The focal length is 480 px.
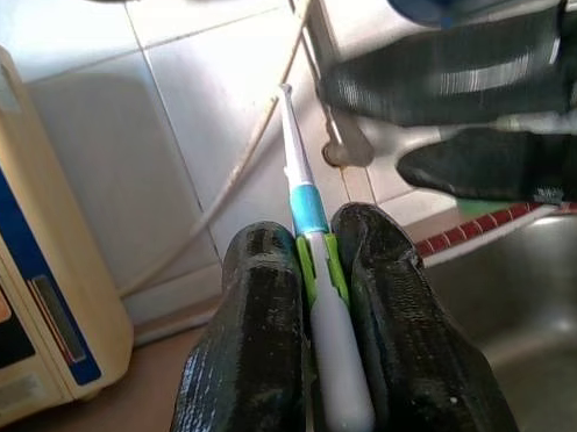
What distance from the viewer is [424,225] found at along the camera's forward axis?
541 millimetres

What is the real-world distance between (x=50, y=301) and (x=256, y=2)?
359mm

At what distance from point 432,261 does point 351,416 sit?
42.4cm

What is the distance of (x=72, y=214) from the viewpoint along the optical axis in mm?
387

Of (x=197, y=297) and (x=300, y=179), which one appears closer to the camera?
(x=300, y=179)

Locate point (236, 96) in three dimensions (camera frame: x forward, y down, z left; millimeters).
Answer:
(502, -128, 56)

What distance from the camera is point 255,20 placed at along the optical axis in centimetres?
49.7

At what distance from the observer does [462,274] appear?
0.472m

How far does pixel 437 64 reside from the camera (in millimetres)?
111

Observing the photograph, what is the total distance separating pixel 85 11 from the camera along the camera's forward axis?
1.521 feet

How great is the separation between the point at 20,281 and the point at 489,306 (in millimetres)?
432

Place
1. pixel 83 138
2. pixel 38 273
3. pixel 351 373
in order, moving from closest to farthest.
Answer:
pixel 351 373
pixel 38 273
pixel 83 138

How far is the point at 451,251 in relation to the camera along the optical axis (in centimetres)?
47.0

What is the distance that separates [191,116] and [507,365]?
425 mm

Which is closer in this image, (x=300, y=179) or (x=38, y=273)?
(x=300, y=179)

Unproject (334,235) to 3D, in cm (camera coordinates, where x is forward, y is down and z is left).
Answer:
(9.7, 0.4, -0.9)

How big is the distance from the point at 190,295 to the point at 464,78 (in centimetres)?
45.1

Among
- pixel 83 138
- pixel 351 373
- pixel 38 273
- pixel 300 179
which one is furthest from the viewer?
pixel 83 138

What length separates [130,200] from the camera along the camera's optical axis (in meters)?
0.491

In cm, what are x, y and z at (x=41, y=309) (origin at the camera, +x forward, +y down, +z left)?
(32.8, 6.6, 17.6)

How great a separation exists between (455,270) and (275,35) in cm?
31.1

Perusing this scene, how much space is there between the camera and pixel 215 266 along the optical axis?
1.698 ft

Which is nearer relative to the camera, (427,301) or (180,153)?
(427,301)
